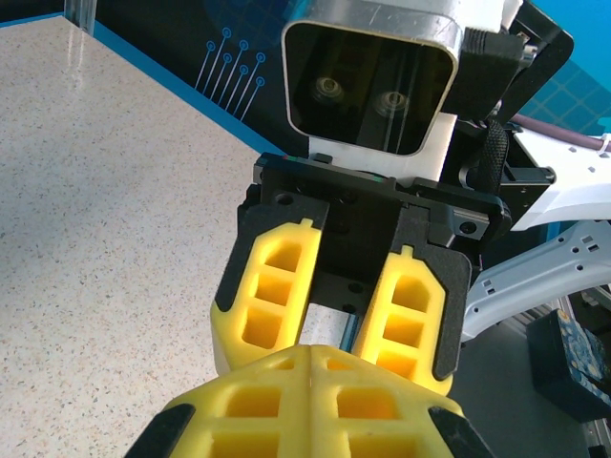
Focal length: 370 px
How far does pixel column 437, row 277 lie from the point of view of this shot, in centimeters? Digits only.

11.6

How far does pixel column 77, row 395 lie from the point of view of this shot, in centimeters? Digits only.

35.1

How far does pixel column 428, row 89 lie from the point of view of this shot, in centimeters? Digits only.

9.6

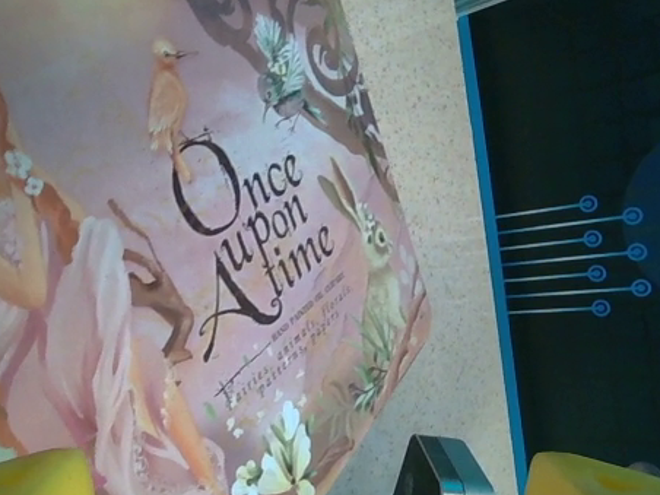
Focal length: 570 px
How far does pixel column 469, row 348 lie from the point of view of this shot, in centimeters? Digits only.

53.4

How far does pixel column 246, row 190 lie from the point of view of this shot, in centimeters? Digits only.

17.3

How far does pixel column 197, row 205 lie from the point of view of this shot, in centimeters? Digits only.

15.6

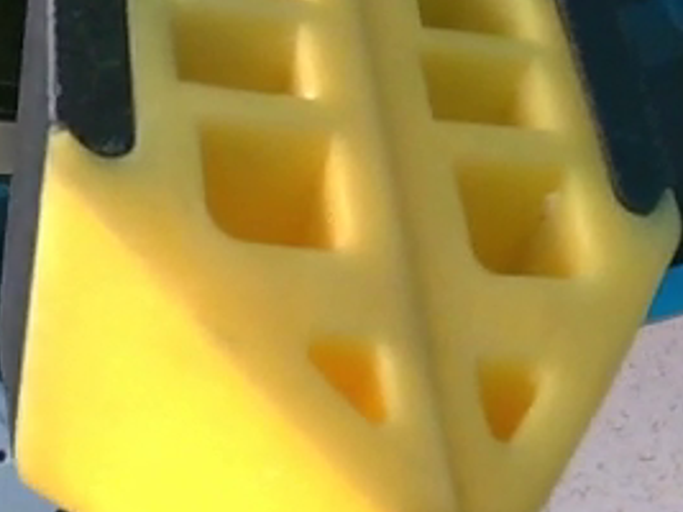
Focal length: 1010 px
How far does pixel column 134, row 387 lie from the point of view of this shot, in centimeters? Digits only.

6.8

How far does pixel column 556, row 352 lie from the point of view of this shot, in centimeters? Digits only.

7.4

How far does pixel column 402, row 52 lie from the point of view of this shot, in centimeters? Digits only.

8.3

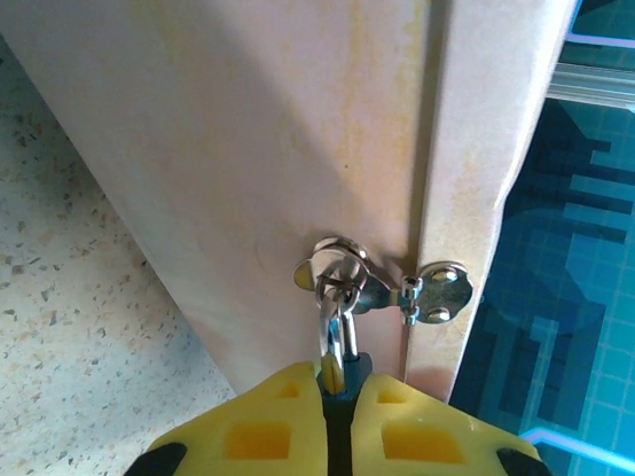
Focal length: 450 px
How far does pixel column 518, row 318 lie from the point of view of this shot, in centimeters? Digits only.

63.1

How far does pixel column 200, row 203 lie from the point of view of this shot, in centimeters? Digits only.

10.5

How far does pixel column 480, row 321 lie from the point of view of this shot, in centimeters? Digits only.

64.6

